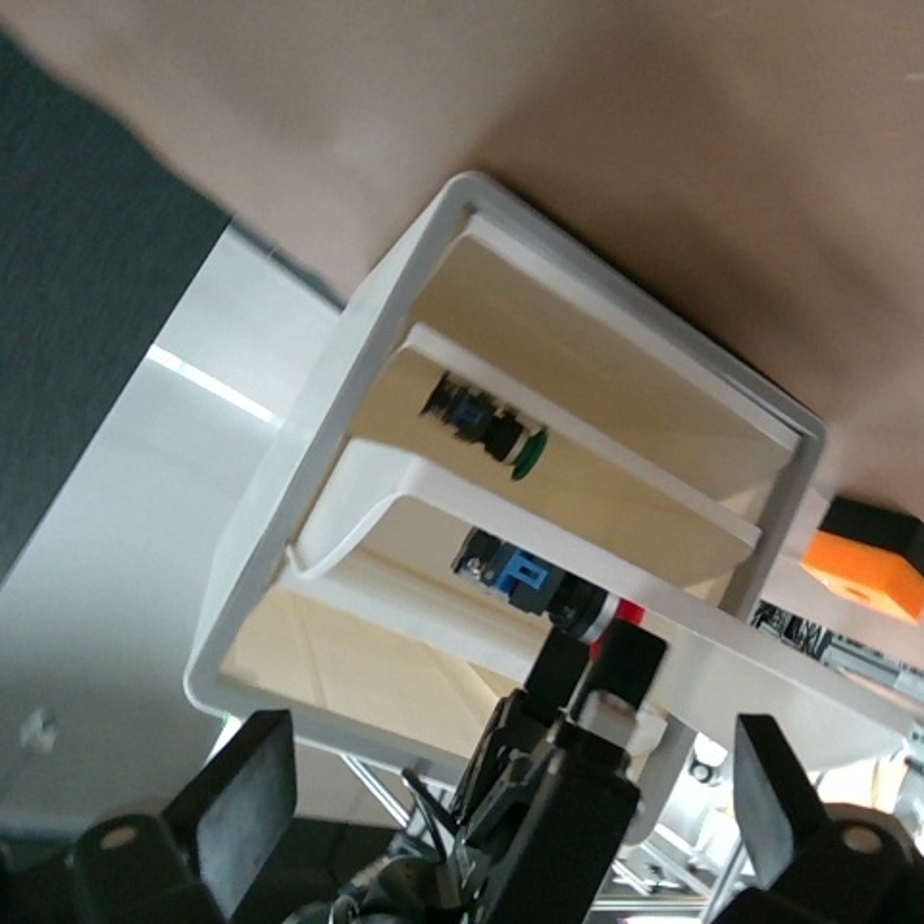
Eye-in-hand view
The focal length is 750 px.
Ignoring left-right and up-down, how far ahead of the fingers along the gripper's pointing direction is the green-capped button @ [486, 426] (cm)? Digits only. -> 30.4
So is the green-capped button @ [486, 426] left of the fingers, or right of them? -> left
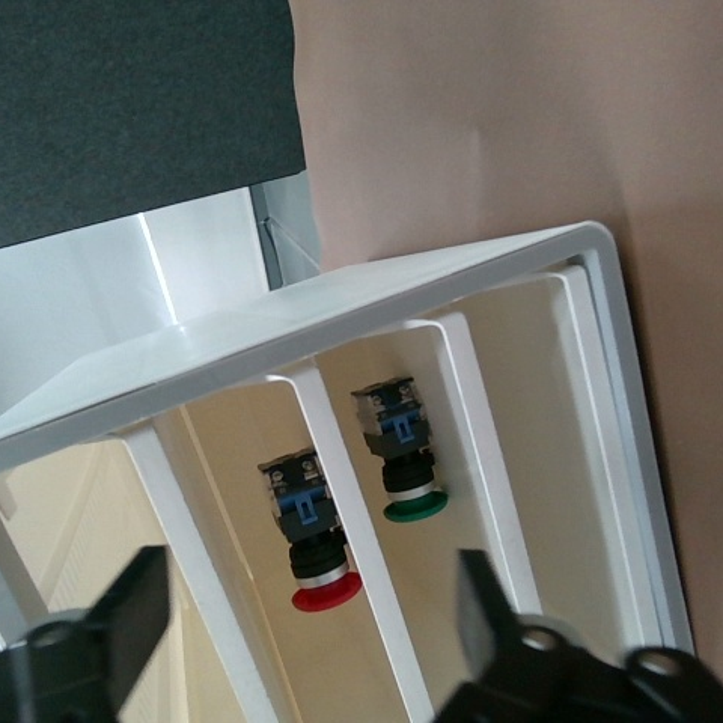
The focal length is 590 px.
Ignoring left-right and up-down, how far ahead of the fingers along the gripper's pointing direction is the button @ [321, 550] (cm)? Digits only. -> 13.0
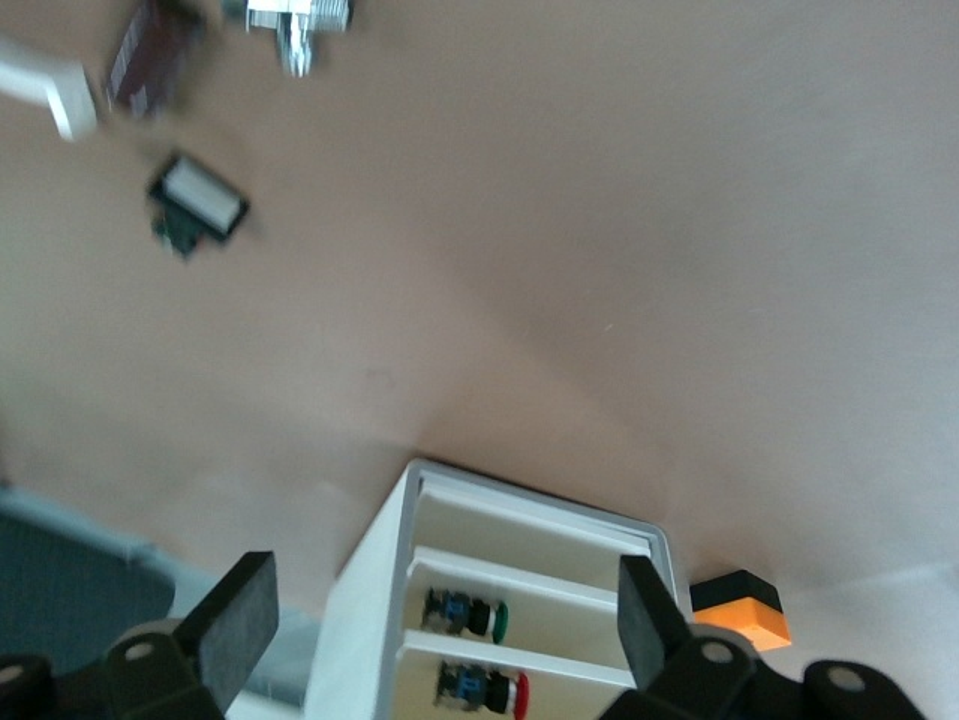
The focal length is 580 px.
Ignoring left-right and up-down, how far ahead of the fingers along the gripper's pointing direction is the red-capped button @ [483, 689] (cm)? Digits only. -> 30.1
